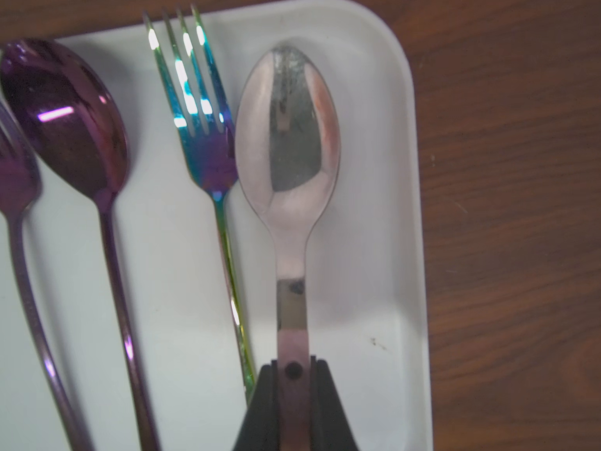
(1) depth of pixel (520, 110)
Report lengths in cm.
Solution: The range from the camera to pixel (520, 110) is 12.2 centimetres.
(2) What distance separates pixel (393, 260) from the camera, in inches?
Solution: From the lens, pixel (393, 260) is about 5.0 inches away.
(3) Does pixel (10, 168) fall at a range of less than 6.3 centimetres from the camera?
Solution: no
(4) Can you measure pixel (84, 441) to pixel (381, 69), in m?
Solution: Pixel (381, 69) lies at a distance from pixel (84, 441) of about 0.223 metres.
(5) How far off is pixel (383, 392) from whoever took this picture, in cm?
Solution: Seen from the camera, pixel (383, 392) lies at a depth of 13.6 centimetres.
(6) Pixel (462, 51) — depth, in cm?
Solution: The distance between the lens and pixel (462, 51) is 11.7 centimetres.
